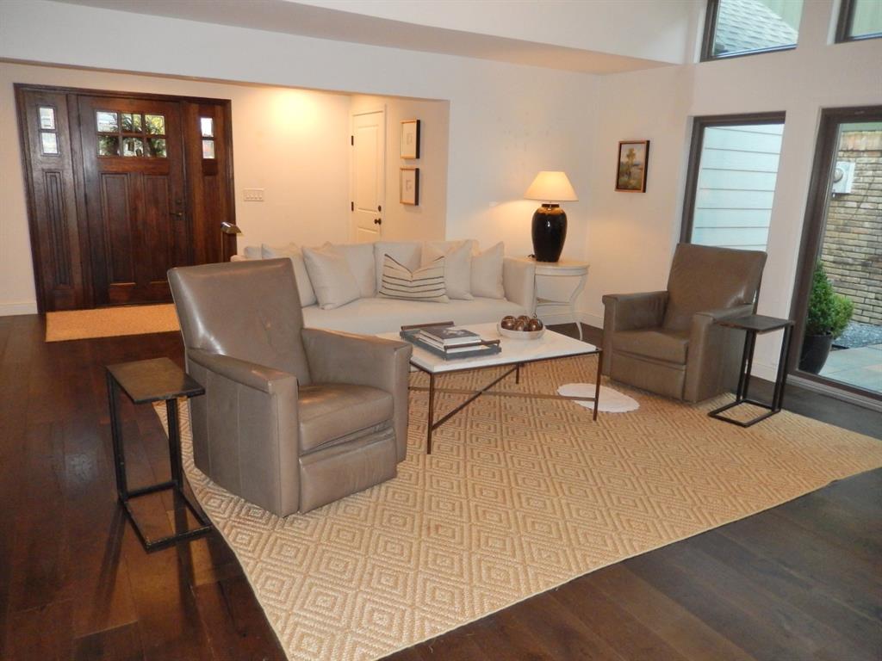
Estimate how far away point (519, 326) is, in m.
3.779
